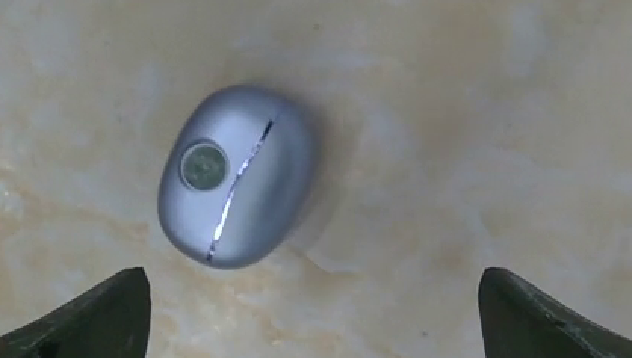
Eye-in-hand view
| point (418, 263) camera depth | 9.2 in |
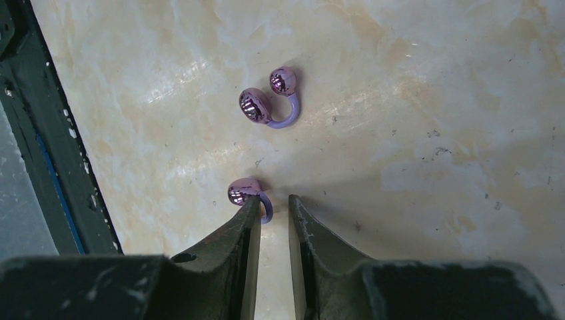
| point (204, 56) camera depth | 6.4 in |
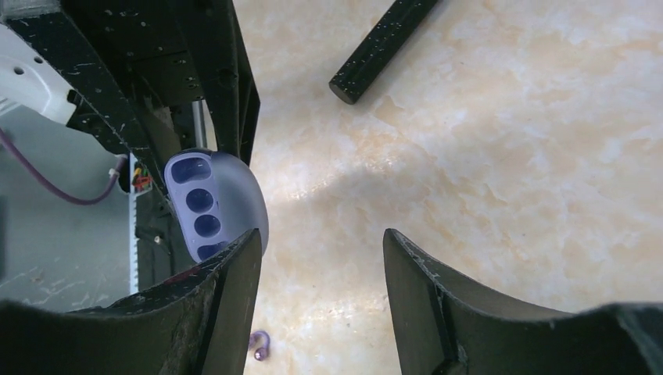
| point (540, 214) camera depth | 12.0 in |
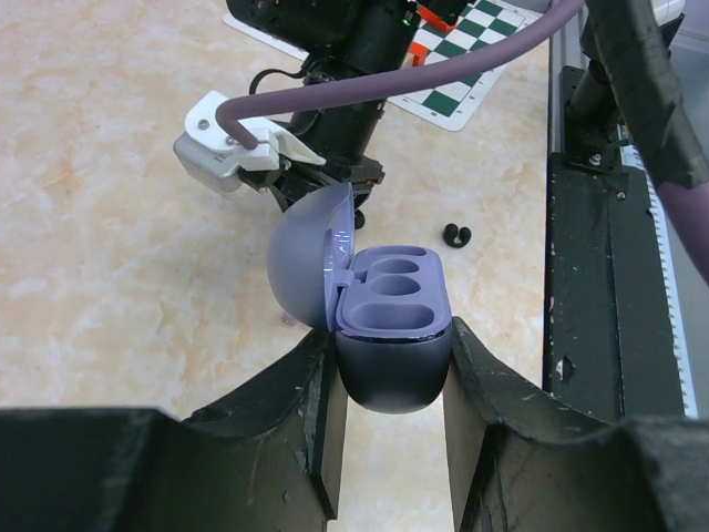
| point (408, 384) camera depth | 4.1 in |
